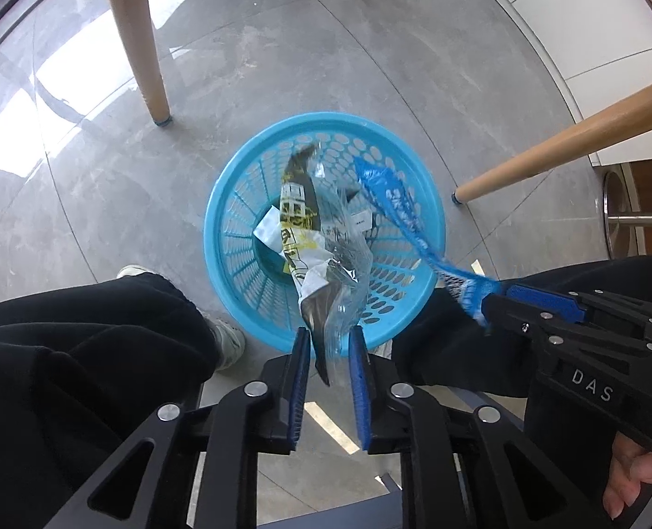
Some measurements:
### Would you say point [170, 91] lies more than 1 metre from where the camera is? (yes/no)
No

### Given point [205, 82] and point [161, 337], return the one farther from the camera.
Point [205, 82]

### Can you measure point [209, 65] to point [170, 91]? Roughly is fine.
0.10 metres

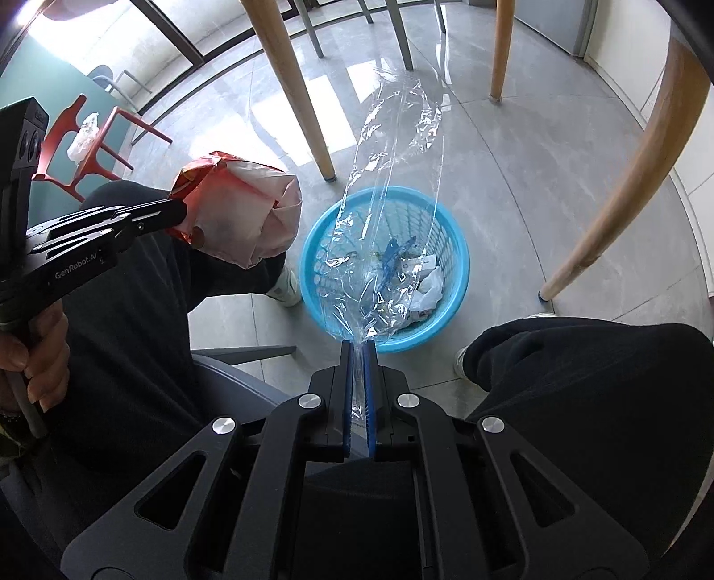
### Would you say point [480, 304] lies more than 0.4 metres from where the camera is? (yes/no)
Yes

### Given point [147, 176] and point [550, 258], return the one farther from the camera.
Point [147, 176]

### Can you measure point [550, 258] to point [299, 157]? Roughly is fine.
0.81 metres

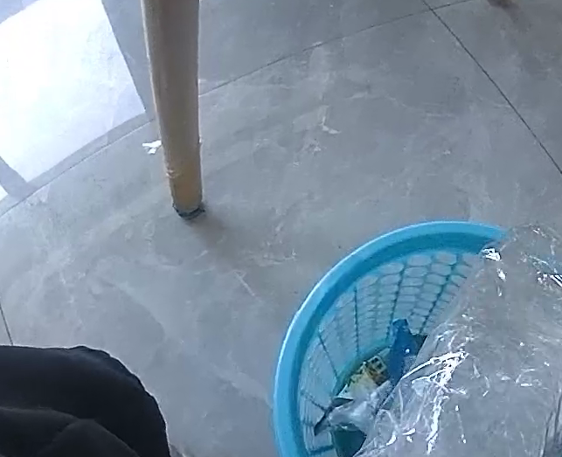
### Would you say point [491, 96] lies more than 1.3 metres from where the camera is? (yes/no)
No

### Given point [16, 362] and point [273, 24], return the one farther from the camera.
Point [273, 24]

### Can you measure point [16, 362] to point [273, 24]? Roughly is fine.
0.68 metres

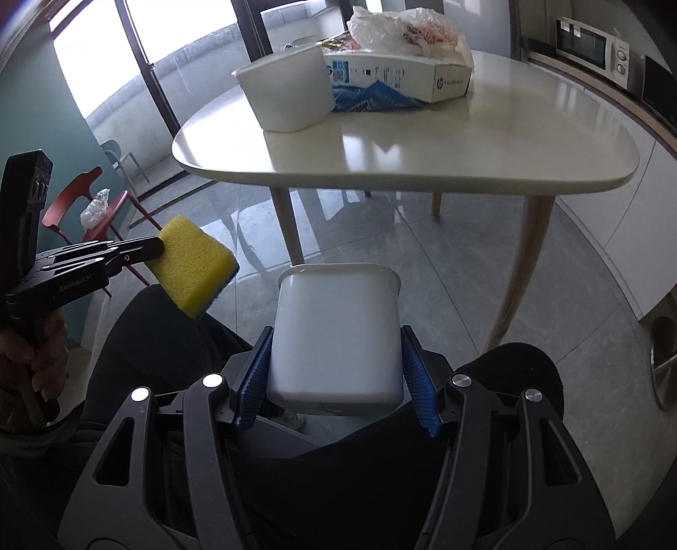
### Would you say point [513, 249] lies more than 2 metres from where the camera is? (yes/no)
No

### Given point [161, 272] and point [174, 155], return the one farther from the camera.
Point [174, 155]

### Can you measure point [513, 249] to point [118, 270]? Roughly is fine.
1.17 metres

